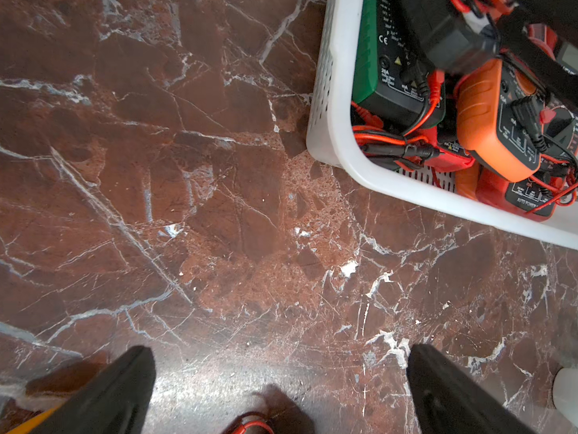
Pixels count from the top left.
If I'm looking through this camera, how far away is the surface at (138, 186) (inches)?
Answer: 7.6
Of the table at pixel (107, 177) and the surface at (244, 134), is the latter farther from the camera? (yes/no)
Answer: yes
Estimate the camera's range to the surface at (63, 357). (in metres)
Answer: 0.176
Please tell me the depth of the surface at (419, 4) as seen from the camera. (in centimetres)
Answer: 17.2
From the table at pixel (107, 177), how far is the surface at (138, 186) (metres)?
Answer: 0.020
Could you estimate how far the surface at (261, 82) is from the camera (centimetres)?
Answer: 23.2
